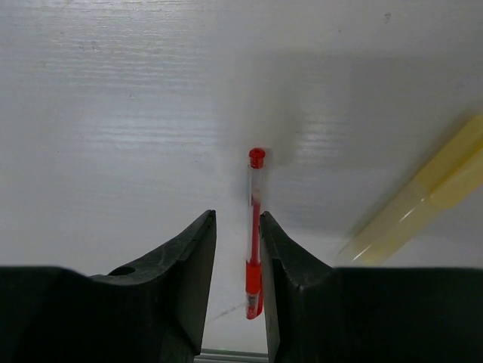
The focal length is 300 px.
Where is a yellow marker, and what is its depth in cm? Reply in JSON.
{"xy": [451, 175], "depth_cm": 14.1}
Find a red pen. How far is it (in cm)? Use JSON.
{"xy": [257, 154], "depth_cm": 15.2}
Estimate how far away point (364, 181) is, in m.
0.160
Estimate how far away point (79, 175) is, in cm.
17.1
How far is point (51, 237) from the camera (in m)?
0.205
